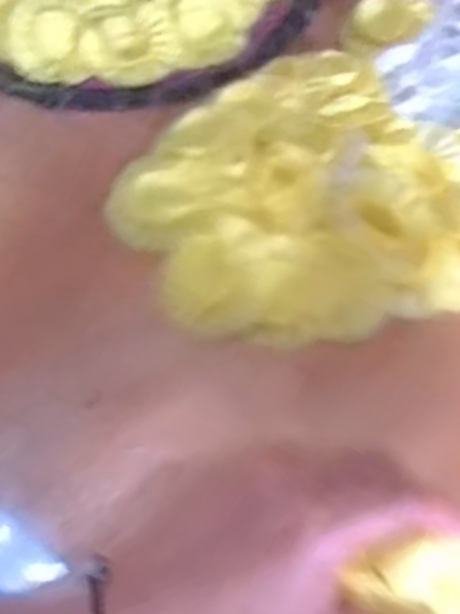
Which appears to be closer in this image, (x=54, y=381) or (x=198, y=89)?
(x=54, y=381)

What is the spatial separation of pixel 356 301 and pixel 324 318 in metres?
0.023

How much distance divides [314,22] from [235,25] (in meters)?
0.060

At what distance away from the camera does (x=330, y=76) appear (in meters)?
0.555

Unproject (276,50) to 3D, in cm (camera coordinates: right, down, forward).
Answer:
(3.5, -19.0, 58.7)

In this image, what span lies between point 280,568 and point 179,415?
6.47 inches

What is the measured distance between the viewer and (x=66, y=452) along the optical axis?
468mm

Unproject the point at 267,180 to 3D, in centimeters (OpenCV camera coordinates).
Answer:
(2.5, -8.2, 51.6)

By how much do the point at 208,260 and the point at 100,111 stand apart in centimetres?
16.0

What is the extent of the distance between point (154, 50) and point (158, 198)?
12.2 cm

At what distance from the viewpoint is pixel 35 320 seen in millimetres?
514

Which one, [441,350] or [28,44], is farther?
[28,44]

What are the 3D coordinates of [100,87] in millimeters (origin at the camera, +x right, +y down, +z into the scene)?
(-92, -158, 581)

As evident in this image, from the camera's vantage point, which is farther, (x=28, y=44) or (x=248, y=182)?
(x=28, y=44)

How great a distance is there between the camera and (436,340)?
48.2cm

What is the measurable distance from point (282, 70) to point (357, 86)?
2.22 inches

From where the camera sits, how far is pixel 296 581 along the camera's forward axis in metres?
0.315

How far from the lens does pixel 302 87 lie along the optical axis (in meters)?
0.555

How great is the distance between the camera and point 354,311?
19.14 inches

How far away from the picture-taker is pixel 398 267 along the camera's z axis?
494mm

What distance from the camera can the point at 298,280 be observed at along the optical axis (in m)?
0.487
